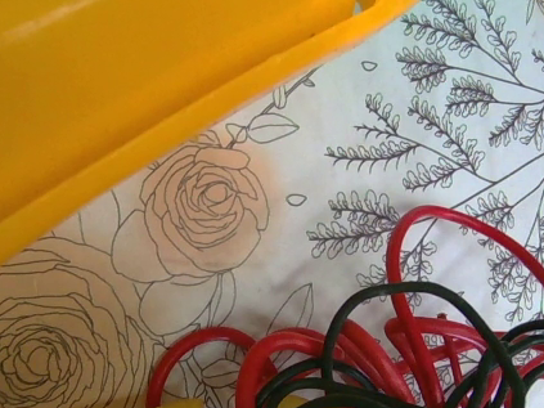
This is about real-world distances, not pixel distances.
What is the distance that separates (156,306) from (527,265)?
0.100 meters

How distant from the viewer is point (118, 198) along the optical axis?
0.301 feet

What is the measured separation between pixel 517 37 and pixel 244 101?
0.353 feet

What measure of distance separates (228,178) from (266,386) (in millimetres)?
41

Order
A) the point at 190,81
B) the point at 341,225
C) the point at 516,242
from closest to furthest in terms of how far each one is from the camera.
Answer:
the point at 190,81, the point at 341,225, the point at 516,242

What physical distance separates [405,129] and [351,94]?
0.055ft

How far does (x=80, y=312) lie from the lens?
8.7 cm

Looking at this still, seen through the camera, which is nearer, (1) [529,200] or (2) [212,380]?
(2) [212,380]

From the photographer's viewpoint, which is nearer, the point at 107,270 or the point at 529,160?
the point at 107,270

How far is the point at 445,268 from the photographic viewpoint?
127mm

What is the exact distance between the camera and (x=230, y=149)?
10.3cm

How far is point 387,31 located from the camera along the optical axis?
125 millimetres

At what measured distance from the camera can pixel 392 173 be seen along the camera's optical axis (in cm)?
12.2

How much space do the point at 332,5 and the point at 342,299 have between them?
0.063 meters

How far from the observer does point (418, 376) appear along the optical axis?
0.107 m

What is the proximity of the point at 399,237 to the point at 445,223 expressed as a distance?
0.018 m

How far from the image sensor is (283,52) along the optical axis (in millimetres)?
71

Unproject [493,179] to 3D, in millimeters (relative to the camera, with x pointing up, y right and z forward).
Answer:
(6, 57, 137)

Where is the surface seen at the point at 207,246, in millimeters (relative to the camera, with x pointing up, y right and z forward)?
(-8, -13, 99)

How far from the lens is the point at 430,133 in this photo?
5.04 inches

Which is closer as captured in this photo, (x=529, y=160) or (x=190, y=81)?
(x=190, y=81)

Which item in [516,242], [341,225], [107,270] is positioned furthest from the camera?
[516,242]

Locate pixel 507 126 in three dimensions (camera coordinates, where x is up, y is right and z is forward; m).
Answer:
(0.020, 0.062, 0.141)
